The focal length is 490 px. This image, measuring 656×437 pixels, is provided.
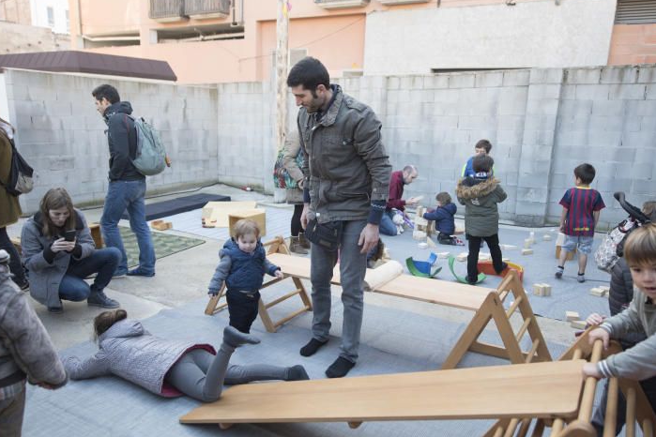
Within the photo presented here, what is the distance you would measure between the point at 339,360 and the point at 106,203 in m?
2.93

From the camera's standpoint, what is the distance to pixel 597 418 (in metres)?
2.27

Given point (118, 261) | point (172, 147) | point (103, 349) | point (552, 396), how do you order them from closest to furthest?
1. point (552, 396)
2. point (103, 349)
3. point (118, 261)
4. point (172, 147)

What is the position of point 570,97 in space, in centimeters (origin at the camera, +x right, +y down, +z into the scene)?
(368, -182, 741)

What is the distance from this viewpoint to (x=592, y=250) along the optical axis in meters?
6.68

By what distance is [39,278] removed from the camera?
385 cm

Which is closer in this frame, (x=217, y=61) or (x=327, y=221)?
(x=327, y=221)

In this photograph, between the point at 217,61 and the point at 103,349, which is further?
the point at 217,61

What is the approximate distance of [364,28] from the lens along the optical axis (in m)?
14.1

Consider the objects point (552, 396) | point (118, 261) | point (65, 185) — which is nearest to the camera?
point (552, 396)

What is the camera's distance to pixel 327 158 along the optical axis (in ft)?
10.4

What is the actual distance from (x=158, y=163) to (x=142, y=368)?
2405mm

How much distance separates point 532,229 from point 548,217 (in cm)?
36

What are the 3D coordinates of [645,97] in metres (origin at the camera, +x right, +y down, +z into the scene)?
(4.54, -1.71, 6.95)

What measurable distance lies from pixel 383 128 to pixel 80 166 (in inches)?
200

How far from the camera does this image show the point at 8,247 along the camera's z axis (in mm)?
3985

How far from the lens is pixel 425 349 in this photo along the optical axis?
3591 mm

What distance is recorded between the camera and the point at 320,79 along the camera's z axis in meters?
3.00

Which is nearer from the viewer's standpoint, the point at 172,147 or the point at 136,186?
the point at 136,186

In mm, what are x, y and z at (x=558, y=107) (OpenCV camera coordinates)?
(3544, -1695, 7483)

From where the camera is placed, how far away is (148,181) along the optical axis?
911cm

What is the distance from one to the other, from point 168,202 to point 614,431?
828cm

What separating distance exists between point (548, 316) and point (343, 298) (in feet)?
7.03
